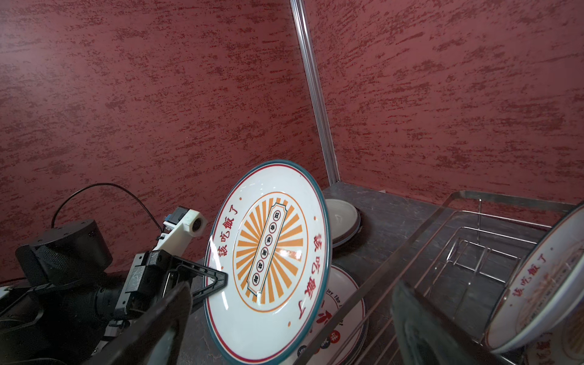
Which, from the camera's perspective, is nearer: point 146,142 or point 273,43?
point 146,142

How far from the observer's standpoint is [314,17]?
2.237 ft

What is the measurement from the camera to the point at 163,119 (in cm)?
57.4

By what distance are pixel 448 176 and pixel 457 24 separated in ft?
1.005

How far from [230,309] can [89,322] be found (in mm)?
174

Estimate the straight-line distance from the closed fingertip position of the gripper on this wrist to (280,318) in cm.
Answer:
13.0

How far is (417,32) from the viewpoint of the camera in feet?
1.473

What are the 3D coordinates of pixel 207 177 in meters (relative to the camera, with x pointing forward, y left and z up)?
(0.652, 0.258, -0.001)

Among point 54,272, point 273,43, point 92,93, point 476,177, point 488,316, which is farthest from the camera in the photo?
point 273,43

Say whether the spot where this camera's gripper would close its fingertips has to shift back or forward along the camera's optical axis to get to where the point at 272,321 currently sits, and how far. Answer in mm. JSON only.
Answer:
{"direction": "forward", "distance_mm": 109}

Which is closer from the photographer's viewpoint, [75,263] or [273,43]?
[75,263]

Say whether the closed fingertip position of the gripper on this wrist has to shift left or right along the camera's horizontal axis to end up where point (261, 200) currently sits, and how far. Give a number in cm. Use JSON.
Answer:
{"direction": "left", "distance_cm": 3.6}

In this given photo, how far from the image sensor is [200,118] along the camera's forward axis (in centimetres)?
62.0

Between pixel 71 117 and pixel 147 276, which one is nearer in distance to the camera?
pixel 147 276

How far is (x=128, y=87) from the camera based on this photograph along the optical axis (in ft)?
1.734

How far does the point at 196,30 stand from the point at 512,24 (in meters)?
0.696

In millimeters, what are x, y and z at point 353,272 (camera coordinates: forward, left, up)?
(414, -131, -180)

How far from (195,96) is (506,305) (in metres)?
0.754

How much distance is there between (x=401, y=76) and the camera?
511mm

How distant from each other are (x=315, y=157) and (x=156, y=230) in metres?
0.598

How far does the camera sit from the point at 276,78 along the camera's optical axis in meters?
0.720

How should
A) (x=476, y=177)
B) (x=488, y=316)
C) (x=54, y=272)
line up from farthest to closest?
(x=476, y=177)
(x=488, y=316)
(x=54, y=272)

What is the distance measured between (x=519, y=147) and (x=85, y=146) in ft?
3.078

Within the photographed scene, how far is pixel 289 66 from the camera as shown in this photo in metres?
0.738

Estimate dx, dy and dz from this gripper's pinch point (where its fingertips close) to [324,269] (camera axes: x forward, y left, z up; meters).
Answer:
(0.080, -0.031, -0.022)

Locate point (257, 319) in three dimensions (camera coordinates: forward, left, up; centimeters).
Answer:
(21.4, 3.2, -13.9)

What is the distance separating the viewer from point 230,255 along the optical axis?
27.9 cm
